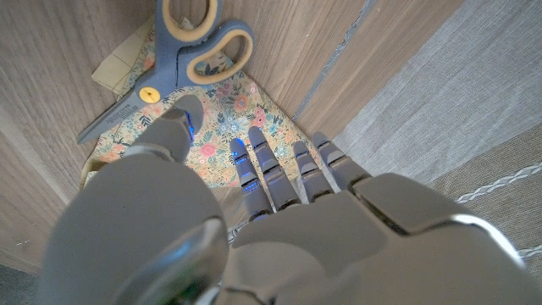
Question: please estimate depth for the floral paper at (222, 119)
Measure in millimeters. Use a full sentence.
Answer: Looking through the camera, the floral paper at (222, 119) is about 240 mm away.

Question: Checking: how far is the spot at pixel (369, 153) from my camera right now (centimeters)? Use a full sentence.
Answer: The estimated depth of the spot at pixel (369, 153) from the camera is 53.4 cm.

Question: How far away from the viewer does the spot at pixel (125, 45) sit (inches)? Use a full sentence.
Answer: The spot at pixel (125, 45) has a depth from the camera of 6.0 in.

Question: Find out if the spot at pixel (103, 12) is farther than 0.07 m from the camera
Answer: yes

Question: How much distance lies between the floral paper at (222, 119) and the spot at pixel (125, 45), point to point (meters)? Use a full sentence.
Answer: The floral paper at (222, 119) and the spot at pixel (125, 45) are 0.112 m apart.

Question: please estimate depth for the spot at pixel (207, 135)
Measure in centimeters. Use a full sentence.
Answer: The spot at pixel (207, 135) sits 24.8 cm from the camera.

